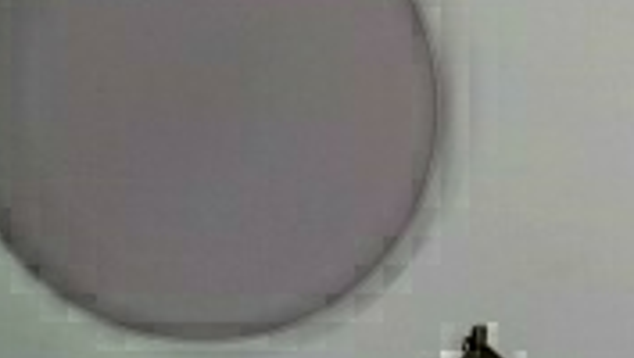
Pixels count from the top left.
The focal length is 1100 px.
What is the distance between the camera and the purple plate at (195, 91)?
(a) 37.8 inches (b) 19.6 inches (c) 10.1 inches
b
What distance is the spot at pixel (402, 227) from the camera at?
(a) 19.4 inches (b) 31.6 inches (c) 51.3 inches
a
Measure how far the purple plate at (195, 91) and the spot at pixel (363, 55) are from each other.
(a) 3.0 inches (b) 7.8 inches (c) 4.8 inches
a
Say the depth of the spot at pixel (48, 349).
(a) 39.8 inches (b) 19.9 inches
b
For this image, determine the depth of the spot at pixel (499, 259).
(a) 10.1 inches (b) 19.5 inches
b
